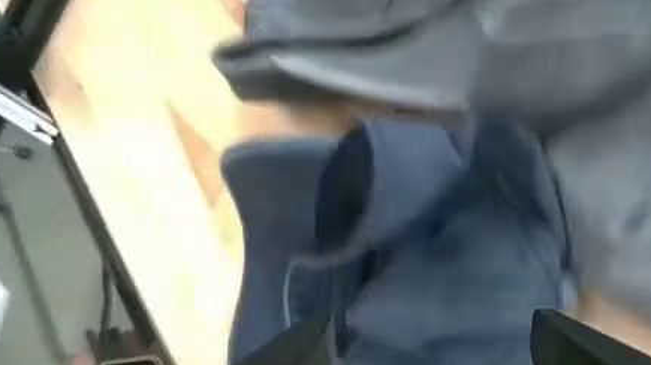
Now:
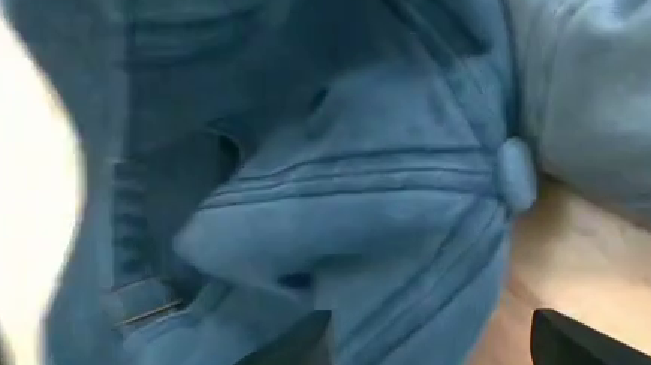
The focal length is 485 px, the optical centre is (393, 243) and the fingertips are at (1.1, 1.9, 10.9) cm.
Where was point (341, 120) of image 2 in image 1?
[461, 252]
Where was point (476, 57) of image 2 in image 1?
[545, 228]
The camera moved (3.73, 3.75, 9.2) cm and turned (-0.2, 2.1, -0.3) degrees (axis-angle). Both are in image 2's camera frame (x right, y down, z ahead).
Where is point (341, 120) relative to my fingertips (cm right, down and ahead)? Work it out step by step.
Match in image 1: (461, 252)
Lens distortion: small
Corrected for the turn = (461, 252) rotated by (0.2, -2.1, 0.3) degrees = (443, 251)
Shift in y = 251 - 120 = 131 px
Pixels from centre = 251 - 243 = 8 px
Depth = (focal length * move down - pixels from centre * move ahead) / shift = (485 * 3.75 - 8 * 9.2) / 131 = (1818.75 - 73.6) / 131 = 1745.15 / 131 = 13.3 cm
Right of the camera = (x - centre x) * depth / focal length = (341 - 393) * 13.3 / 485 = -1.4 cm
Down from the camera = (y - centre y) * depth / focal length = (120 - 243) * 13.3 / 485 = -3.4 cm
From the fingertips = (right, down, depth) - fingertips = (-1.4, -3.4, 13.3) - (1.1, 1.9, 10.9) = (-2.5, -5.3, 2.4) cm
Between the fingers? no
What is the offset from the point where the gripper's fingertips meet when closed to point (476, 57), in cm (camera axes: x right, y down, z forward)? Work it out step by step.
Match in image 1: (545, 228)
Lens distortion: small
Corrected for the turn = (545, 228) rotated by (0.2, -2.1, 0.3) degrees = (526, 227)
Shift in y = 227 - 57 = 170 px
Pixels from centre = 227 - 243 = -16 px
Depth = (focal length * move down - pixels from centre * move ahead) / shift = (485 * 3.75 - (-16) * 9.2) / 170 = (1818.75 - (-147.2)) / 170 = 1965.95 / 170 = 11.6 cm
Right of the camera = (x - centre x) * depth / focal length = (476 - 393) * 11.6 / 485 = 2.0 cm
Down from the camera = (y - centre y) * depth / focal length = (57 - 243) * 11.6 / 485 = -4.4 cm
From the fingertips = (right, down, depth) - fingertips = (2.0, -4.4, 11.6) - (1.1, 1.9, 10.9) = (0.9, -6.3, 0.7) cm
Between the fingers? no
